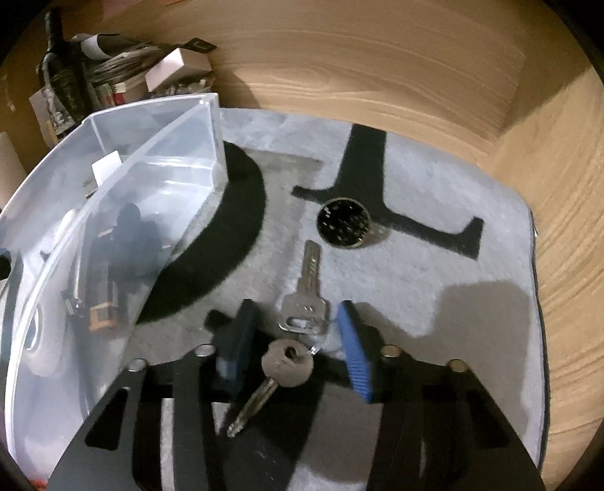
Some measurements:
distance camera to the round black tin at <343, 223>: 0.142 m.
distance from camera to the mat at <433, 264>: 0.143 m.
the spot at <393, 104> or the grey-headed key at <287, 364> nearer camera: The grey-headed key at <287, 364>.
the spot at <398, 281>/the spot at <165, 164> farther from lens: The spot at <398, 281>.
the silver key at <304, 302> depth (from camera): 0.124 m.
